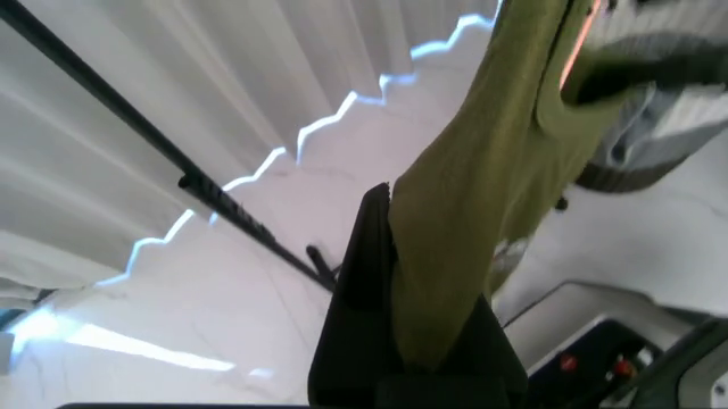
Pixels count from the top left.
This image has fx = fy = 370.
**What's the front-to-back distance from point (x=677, y=283) to point (x=289, y=93), relative to the camera? Tell me briefly.**
The extra depth of point (x=289, y=93) over point (x=677, y=283) is 0.38 m.

**What's the front-to-back distance from point (x=658, y=259) to point (x=142, y=386), relative to the camera? Tell me briefly.**
The extra depth of point (x=142, y=386) over point (x=658, y=259) is 0.20 m.

**In this photo, does point (x=94, y=310) lie less than 0.6 m from the point the shot was taken from? Answer yes or no.**
no

**Along the viewing direction, how far away is point (x=220, y=140)? Tell me briefly.**
Looking through the camera, point (x=220, y=140) is about 1.30 m away.

**i need the depth for point (x=222, y=132)
Tell me briefly.**
From the lens, point (x=222, y=132) is about 1.28 m away.

**How far off is point (x=142, y=386) from point (x=677, y=283)? Tell me briefly.**
Between point (x=677, y=283) and point (x=142, y=386), the distance is 1.60 m.

